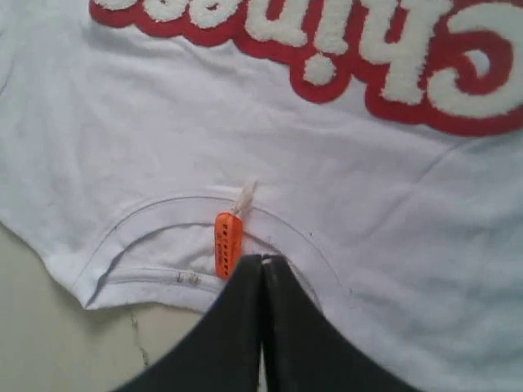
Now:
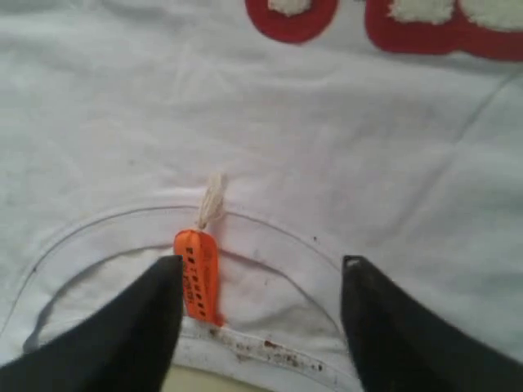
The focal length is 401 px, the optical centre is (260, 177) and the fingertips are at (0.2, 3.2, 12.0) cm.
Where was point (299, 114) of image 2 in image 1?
[313, 149]
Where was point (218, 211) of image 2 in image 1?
[247, 205]
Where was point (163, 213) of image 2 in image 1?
[210, 201]
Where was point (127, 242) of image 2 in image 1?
[182, 218]
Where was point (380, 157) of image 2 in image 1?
[363, 185]
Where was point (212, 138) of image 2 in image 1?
[252, 156]
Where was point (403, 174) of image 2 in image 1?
[376, 199]
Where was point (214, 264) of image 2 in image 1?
[239, 240]
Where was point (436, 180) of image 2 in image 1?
[398, 207]
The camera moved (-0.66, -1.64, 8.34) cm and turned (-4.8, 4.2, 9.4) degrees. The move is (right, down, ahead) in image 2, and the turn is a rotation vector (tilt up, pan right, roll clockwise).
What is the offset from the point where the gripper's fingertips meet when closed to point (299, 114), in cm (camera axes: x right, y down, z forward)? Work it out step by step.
Match in image 1: (313, 149)
Lens distortion: small
With the camera's turn undone = (313, 149) rotated by (4.8, -4.2, -9.4) degrees = (276, 109)
Disparity in x = 276 - 299 = -23 px
Pixels from centre = 276 - 260 = 16 px
Depth = (focal length · move right - pixels from centre · move ahead) / disparity = (401 · (-0.66) - 16 · 8.34) / (-23) = (-264.66 - 133.44) / (-23) = -398.1 / (-23) = 17.3 cm
Right of the camera = (x - centre x) · depth / focal length = (299 - 260) · 17.3 / 401 = 1.7 cm
Down from the camera = (y - centre y) · depth / focal length = (114 - 177) · 17.3 / 401 = -2.7 cm
From the fingertips = (right, down, depth) - fingertips = (1.7, -2.7, 17.3) - (0.2, 3.2, 12.0) = (1.5, -5.9, 5.3) cm
Is that point where the fingertips would close? no
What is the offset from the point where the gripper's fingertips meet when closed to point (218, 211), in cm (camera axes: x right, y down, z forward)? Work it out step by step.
Match in image 1: (247, 205)
Lens distortion: small
With the camera's turn undone = (247, 205) rotated by (4.8, -4.2, -9.4) degrees = (220, 176)
Disparity in y = 176 - 211 = -35 px
Pixels from centre = 176 - 177 = -1 px
Depth = (focal length · move down - pixels from centre · move ahead) / disparity = (401 · (-1.64) - (-1) · 8.34) / (-35) = (-657.64 - (-8.34)) / (-35) = -649.3 / (-35) = 18.6 cm
Right of the camera = (x - centre x) · depth / focal length = (218 - 260) · 18.6 / 401 = -1.9 cm
Down from the camera = (y - centre y) · depth / focal length = (211 - 177) · 18.6 / 401 = 1.6 cm
From the fingertips = (right, down, depth) - fingertips = (-1.9, 1.6, 18.6) - (0.2, 3.2, 12.0) = (-2.1, -1.6, 6.6) cm
Is that point where the fingertips would close? no
